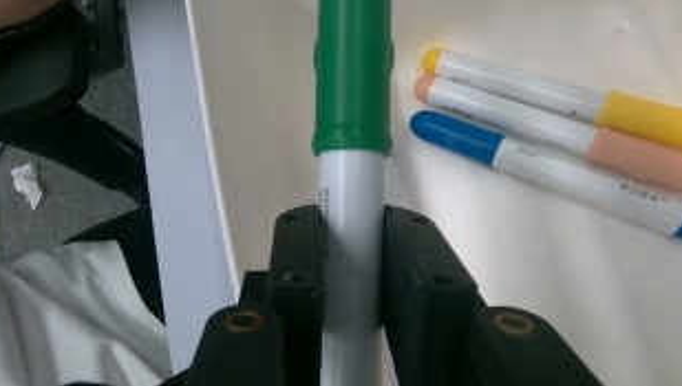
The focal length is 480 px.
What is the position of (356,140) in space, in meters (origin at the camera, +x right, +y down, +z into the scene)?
(0.003, -0.011, 0.097)

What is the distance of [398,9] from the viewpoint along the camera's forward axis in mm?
232

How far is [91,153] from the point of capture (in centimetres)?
47.5

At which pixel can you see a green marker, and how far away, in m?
(349,111), 0.098 m

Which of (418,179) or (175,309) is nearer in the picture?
(418,179)

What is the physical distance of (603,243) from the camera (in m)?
0.227

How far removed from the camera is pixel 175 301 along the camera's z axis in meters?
0.295

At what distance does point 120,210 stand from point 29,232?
0.298 metres

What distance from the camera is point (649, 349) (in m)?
0.214

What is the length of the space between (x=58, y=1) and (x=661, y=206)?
0.374 metres

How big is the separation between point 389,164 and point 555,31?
0.343ft

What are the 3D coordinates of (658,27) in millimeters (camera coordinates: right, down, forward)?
(147, -77, 237)

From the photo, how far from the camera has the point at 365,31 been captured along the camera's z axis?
101 millimetres

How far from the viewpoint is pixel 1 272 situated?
0.383 m

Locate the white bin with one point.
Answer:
(541,309)

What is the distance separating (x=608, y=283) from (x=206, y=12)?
20.3 centimetres

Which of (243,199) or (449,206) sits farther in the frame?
(449,206)

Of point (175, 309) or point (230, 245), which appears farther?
point (175, 309)

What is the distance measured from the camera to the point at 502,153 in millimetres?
236
